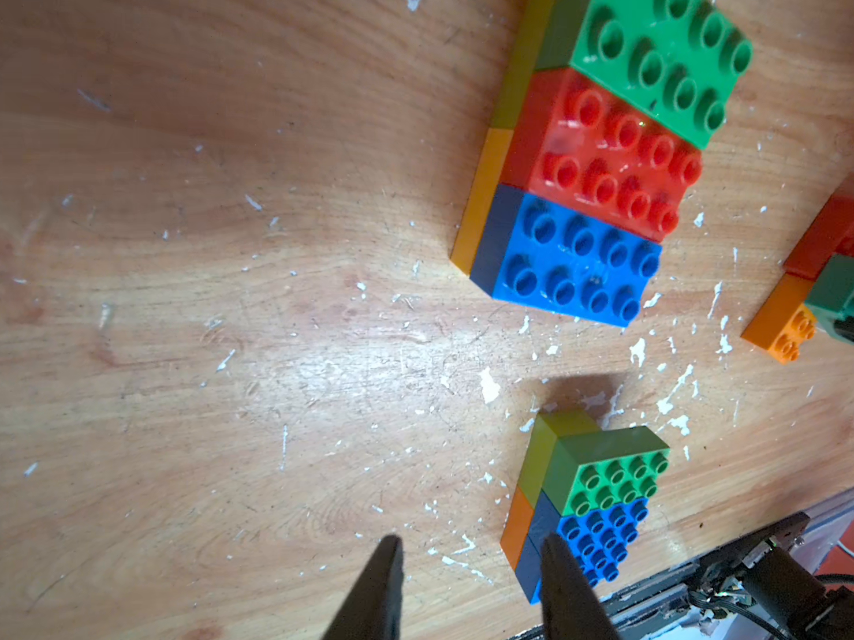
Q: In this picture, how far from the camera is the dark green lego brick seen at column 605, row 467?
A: 0.192 meters
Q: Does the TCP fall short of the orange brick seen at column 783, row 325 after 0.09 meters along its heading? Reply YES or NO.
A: YES
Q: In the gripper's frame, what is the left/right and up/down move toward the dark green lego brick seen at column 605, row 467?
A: 0.067 meters to the right, 0.053 meters down
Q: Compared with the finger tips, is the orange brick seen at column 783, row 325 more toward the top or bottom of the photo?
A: top
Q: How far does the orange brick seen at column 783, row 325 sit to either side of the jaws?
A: 0.200 meters to the right
